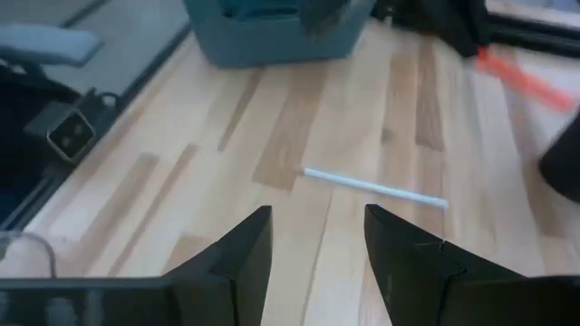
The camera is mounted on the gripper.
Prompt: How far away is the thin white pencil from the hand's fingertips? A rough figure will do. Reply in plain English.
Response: 9 inches.

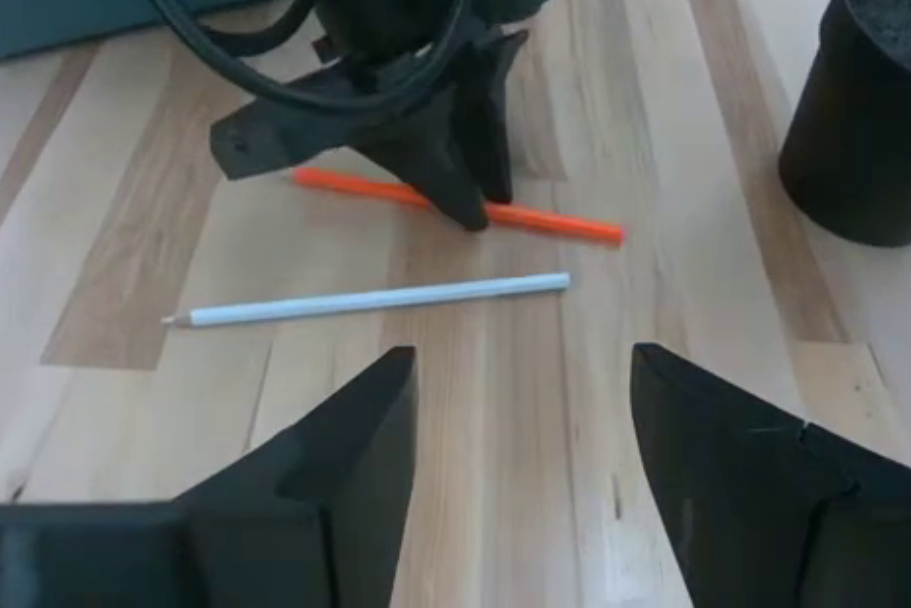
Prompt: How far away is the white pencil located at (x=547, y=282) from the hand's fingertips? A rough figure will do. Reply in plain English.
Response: 7 inches.

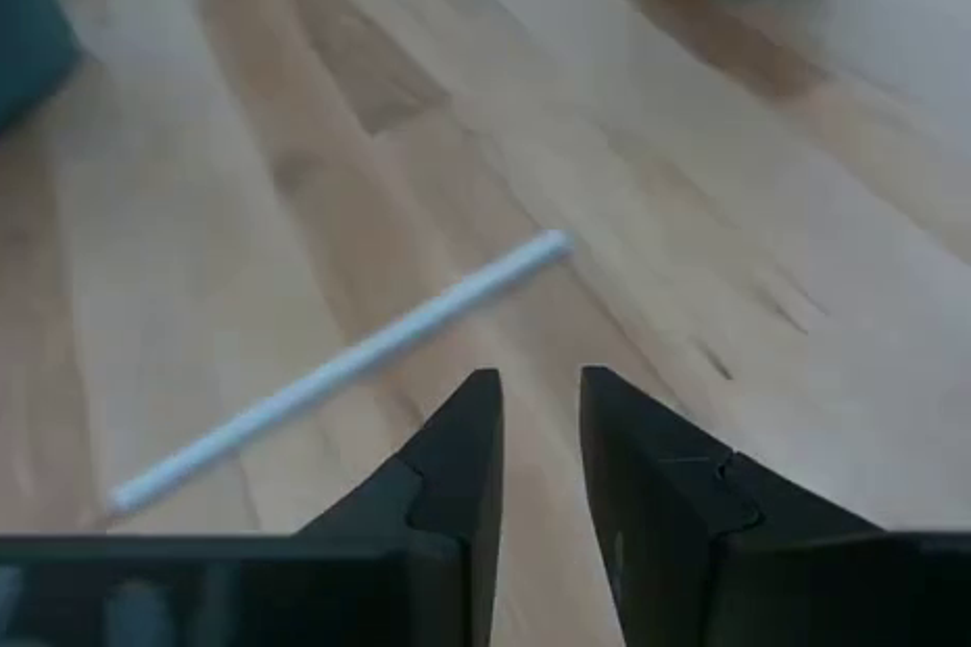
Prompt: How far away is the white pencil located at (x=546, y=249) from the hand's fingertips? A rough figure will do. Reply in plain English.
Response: 5 inches.

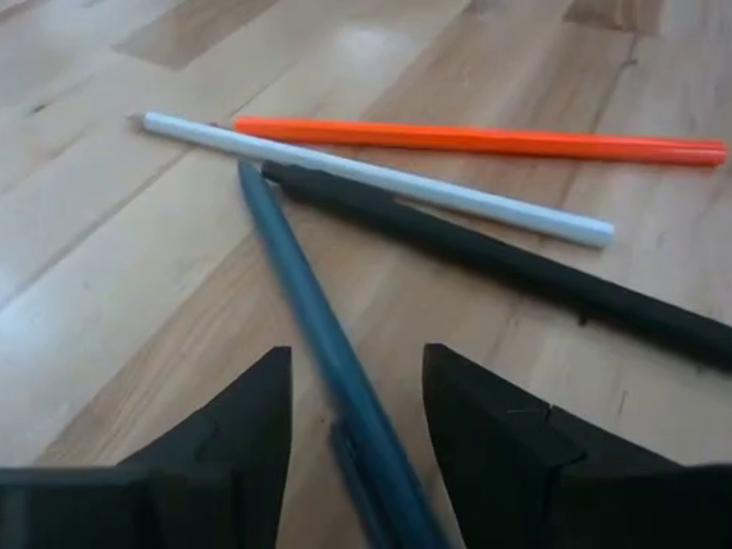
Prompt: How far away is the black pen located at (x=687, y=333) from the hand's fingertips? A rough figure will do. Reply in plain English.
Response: 3 inches.

